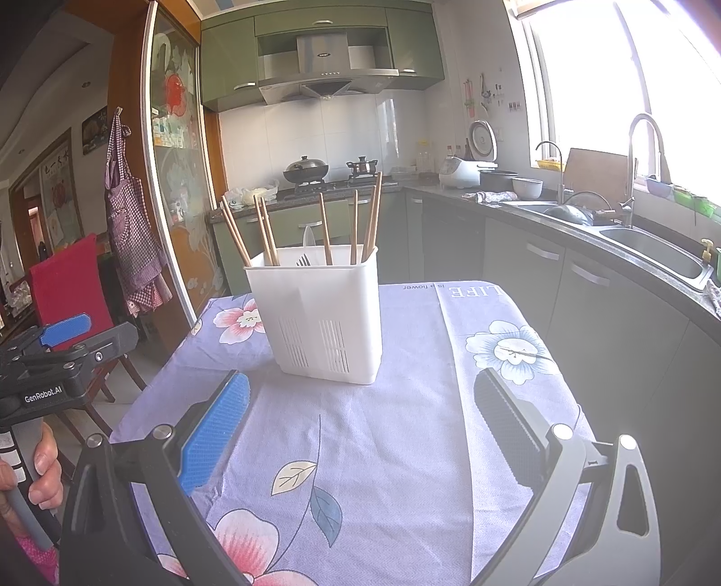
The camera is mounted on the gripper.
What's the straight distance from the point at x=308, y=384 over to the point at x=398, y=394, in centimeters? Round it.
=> Roughly 11 cm in a straight line.
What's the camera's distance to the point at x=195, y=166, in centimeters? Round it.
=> Roughly 139 cm from the viewpoint.
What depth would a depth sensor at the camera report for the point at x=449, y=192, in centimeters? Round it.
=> Its depth is about 125 cm.
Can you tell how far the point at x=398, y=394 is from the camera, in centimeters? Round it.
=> 31 cm from the camera.
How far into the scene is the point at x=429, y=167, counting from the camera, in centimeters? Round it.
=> Somewhere near 212 cm.
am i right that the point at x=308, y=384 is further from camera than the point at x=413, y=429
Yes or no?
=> Yes
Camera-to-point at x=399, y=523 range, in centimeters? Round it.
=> 17 cm or so.
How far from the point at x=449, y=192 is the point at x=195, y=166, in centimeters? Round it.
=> It's about 151 cm.
